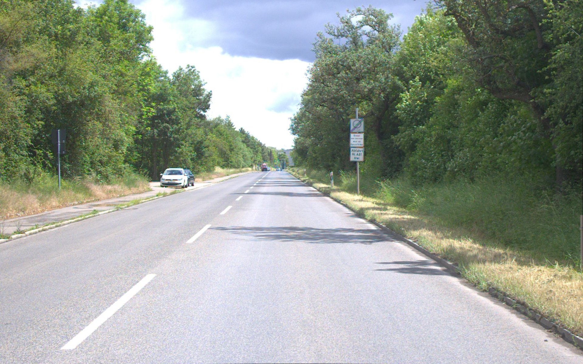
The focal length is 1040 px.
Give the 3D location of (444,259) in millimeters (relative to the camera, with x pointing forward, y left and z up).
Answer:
(16428, -2448, -1268)

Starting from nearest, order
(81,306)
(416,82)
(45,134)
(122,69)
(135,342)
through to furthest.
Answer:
(135,342) < (81,306) < (45,134) < (416,82) < (122,69)

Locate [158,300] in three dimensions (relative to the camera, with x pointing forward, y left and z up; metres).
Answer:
(11.49, 1.45, -1.34)

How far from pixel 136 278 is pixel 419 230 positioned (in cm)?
858

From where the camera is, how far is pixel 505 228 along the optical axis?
22.1m

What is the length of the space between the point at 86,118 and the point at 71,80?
255 inches

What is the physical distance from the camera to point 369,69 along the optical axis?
175 ft

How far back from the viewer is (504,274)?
12779 mm

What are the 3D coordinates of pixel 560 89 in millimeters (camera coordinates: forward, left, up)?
(19703, -5139, 1684)

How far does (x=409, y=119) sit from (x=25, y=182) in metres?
22.4

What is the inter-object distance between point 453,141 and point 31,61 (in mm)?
16648

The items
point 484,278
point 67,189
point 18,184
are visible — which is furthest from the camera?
point 67,189

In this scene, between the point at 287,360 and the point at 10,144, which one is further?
the point at 10,144

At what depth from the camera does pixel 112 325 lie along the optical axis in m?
9.67

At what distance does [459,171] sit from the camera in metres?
38.8

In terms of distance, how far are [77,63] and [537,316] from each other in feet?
115

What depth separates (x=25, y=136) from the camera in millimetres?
40166

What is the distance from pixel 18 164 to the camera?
129 ft

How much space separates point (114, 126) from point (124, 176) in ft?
28.2

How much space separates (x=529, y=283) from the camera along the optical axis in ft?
37.9

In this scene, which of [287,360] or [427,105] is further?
[427,105]

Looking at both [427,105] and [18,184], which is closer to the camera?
[18,184]

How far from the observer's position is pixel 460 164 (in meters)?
38.7
